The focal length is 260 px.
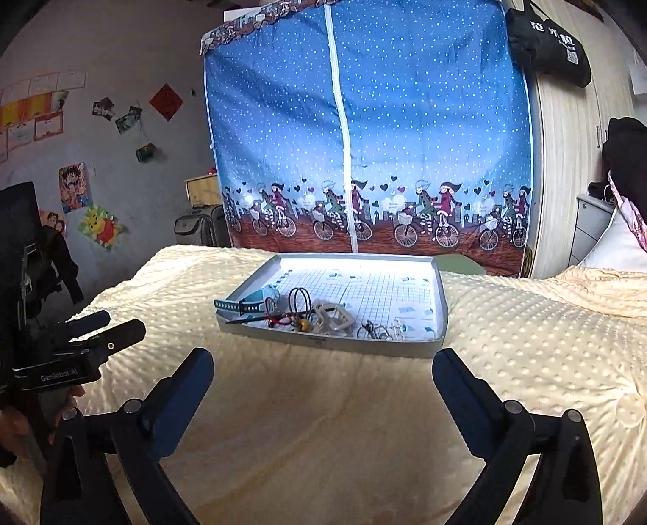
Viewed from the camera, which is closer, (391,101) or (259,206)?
(391,101)

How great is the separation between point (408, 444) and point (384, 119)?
1.010 m

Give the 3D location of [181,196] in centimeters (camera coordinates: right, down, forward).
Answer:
(-144.6, -69.3, 231.9)

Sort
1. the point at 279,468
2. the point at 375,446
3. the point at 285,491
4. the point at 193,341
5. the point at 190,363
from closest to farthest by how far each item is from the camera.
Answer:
the point at 190,363
the point at 285,491
the point at 279,468
the point at 375,446
the point at 193,341

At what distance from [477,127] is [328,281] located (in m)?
0.819

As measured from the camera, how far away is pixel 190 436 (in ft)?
0.659

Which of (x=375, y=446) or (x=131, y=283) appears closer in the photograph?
(x=375, y=446)

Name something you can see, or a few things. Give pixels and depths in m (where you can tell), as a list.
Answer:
- grey wall (120,55)
- suitcase (200,230): 1.417 m
- blue dotted fabric wardrobe (361,131): 0.938 m

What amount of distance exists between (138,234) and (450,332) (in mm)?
2463

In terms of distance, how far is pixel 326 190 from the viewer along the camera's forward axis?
107.2 cm

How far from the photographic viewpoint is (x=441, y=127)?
0.804 metres

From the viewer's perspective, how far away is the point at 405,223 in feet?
3.299

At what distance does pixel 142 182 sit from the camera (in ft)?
6.216

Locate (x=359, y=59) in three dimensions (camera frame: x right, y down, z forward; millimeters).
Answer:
(147, -822, 803)

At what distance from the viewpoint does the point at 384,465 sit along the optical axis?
179 mm

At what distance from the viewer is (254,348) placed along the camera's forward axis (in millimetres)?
356

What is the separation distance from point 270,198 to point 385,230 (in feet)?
1.861

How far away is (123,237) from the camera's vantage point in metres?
1.771
